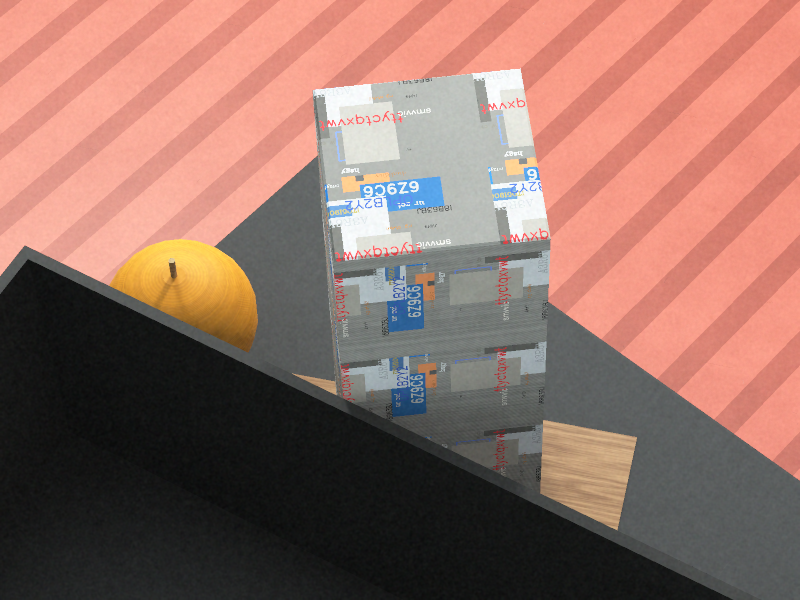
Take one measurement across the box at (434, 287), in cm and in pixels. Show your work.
Actual size ≈ 7.3 cm
Edges: (329, 296), (548, 279)
Size in pixels = sqrt((548 - 329)^2 + (296 - 279)^2) = 220 px
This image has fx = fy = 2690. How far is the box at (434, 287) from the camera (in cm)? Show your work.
Depth = focal length * actual size / size in pixels = 2690 * 7.3 / 220 = 89.3 cm
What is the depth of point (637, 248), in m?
2.026
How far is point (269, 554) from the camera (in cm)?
101.5
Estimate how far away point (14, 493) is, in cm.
102.5
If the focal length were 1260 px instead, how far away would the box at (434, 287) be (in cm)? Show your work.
Depth = focal length * actual size / size in pixels = 1260 * 7.3 / 220 = 41.8 cm
